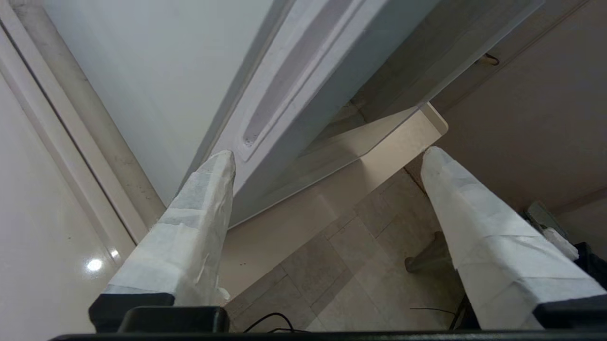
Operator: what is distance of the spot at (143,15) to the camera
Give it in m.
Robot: 0.247 m
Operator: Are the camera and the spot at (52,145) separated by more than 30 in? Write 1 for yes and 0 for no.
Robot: 0
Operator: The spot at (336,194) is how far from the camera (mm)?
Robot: 524 mm
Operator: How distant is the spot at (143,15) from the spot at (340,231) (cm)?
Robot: 163.0 cm
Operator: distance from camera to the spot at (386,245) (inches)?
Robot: 77.1 in
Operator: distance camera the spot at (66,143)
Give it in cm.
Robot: 31.2 cm
